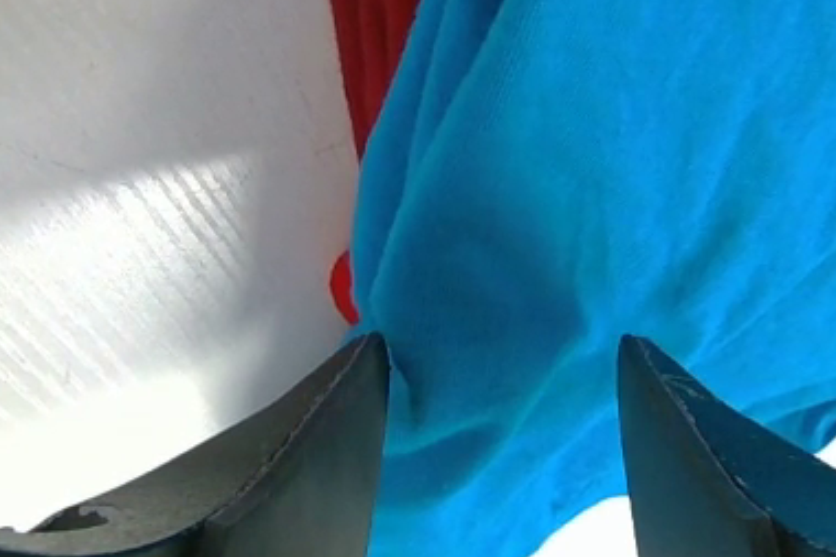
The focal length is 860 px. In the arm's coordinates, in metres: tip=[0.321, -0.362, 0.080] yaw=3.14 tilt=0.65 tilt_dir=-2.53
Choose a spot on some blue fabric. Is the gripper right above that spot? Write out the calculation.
Blue fabric: at (784, 53)
Where the gripper would land: (484, 360)
Gap right in the picture ~ 0.047 m
Gap up in the picture ~ 0.050 m
Picture right, in the arm's axes = (cos(yaw), sin(yaw)) = (cos(3.14), sin(3.14)) = (-1.000, 0.002)
Picture up, in the arm's axes = (-sin(yaw), cos(yaw)) = (-0.002, -1.000)
Move = gap right * picture right + gap up * picture up = 0.047 * (-1.000, 0.002) + 0.050 * (-0.002, -1.000) = (-0.047, -0.050) m
New position = tip + move = (0.321, -0.362) + (-0.047, -0.050) = (0.274, -0.412) m
Length of the move = sqrt((-0.047)**2 + (-0.050)**2) = 0.069 m
Lined up (within 0.02 m)? 0.069 >= 0.02, so no
